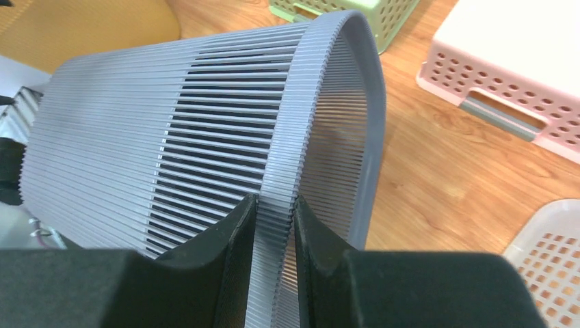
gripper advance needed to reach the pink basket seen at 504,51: 172 millimetres.
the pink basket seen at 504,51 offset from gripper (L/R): Right 206 millimetres.
